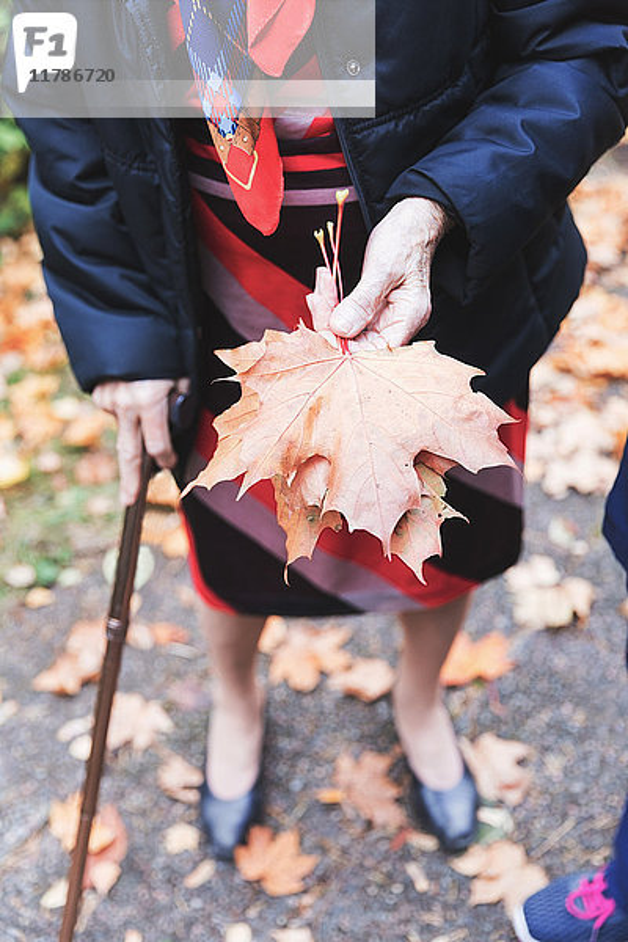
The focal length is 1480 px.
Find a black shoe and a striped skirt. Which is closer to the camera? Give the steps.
Black shoe: pixel (448, 810), depth ≈ 191.1 cm
Striped skirt: pixel (278, 300), depth ≈ 151.4 cm
Compare the depths: 151.4 < 191.1
Closer to the camera: striped skirt
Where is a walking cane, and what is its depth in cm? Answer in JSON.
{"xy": [116, 657], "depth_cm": 165.2}
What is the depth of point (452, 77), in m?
1.442
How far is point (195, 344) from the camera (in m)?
1.543
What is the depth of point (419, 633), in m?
1.807
